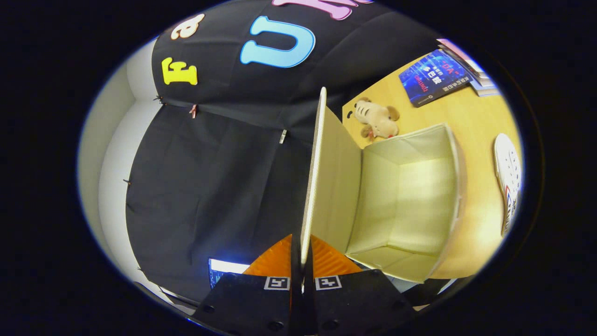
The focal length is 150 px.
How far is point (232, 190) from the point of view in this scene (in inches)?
34.50

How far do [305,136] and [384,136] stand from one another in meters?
0.688

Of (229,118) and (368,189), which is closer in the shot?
(368,189)

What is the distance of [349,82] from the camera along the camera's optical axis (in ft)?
2.024

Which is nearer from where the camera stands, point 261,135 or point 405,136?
point 405,136

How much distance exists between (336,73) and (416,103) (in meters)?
0.439

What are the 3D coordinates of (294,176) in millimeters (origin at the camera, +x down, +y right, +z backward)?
(18, -56, -1011)

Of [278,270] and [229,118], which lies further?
[229,118]

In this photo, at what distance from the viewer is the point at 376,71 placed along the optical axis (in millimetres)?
485

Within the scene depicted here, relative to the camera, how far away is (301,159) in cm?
104.9

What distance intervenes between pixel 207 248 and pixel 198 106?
1.136 metres

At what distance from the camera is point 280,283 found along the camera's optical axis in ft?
0.201

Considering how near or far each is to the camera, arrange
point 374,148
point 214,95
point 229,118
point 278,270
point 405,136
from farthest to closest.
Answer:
point 229,118
point 214,95
point 374,148
point 405,136
point 278,270

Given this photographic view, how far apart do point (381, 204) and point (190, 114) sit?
1301 mm

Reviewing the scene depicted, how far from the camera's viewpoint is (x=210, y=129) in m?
0.886

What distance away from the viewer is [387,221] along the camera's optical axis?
32.5 cm

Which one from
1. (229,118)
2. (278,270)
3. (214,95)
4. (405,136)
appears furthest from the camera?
(229,118)

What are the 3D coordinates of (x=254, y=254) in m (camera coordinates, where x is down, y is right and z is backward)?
(0.598, -0.312, -0.832)

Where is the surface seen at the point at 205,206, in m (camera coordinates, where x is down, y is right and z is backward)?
(0.231, -0.605, -0.799)

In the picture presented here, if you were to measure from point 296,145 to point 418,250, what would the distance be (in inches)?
38.56

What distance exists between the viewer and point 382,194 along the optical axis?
321 mm

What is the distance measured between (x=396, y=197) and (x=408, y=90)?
0.386m

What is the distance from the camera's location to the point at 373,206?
0.307m
